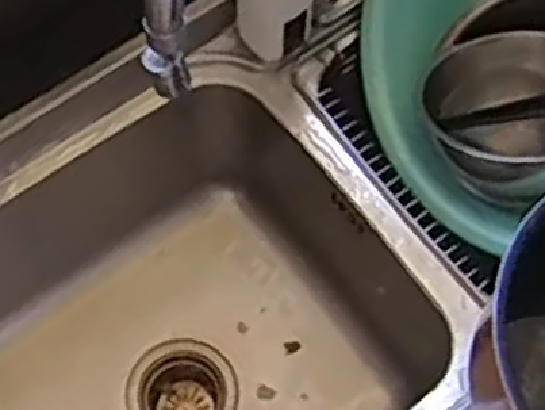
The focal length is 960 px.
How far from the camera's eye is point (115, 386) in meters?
0.950

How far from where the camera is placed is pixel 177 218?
1.014m

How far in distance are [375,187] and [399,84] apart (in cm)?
10.5

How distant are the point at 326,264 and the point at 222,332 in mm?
128

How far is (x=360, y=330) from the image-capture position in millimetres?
938

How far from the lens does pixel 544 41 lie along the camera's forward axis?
0.841 meters

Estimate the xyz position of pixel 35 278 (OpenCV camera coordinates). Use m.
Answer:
(-0.247, 0.077, 0.996)

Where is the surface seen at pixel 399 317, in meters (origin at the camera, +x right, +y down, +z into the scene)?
(0.121, 0.108, 0.909)

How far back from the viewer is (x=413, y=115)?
85.3 cm

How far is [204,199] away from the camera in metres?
1.012

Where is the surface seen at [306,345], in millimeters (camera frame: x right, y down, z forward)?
(34, 141, 950)

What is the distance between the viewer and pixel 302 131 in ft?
2.764

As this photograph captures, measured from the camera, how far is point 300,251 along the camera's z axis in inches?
37.73

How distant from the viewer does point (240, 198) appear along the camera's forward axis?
3.243 feet
